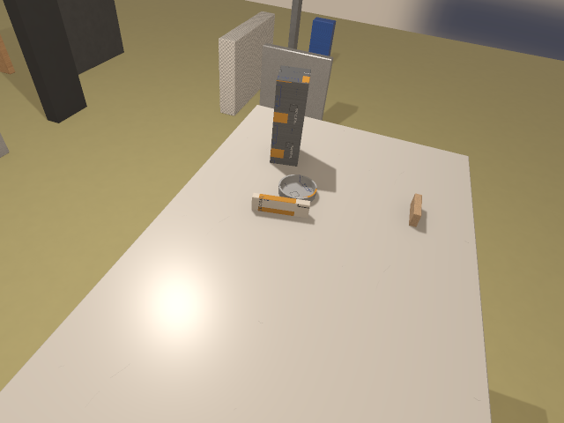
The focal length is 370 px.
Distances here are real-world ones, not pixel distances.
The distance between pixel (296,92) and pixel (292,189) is 17.6cm.
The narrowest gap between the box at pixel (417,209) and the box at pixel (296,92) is 23.4cm.
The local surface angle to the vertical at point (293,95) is 0°.
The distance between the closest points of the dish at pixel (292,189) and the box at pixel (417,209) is 17.4cm.
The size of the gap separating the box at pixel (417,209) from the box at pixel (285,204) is 18.0cm.
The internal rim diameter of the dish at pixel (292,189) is 6.6cm.
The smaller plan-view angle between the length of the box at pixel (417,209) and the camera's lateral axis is 73°.
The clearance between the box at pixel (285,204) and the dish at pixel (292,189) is 1.8cm.
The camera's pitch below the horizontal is 42°.
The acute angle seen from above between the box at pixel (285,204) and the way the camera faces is 88°.
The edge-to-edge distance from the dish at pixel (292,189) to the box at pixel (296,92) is 4.8cm.
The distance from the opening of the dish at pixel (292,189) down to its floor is 1.4cm.
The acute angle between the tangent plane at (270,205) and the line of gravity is 0°.
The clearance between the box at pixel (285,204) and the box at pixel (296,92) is 13.8cm.
